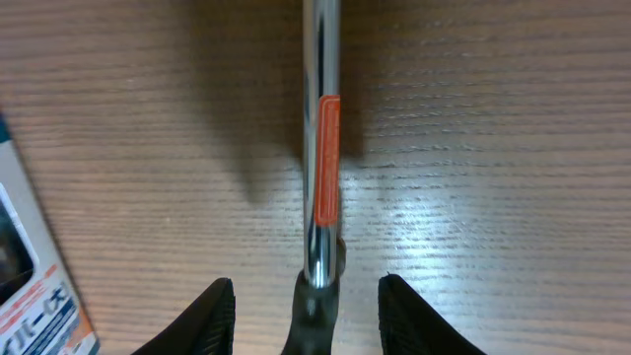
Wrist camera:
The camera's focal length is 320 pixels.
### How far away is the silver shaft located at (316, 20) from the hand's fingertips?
About 74mm

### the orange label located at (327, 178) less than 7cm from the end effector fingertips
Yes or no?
Yes

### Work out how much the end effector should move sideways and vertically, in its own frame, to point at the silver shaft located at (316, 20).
Right: 1mm; up: 73mm

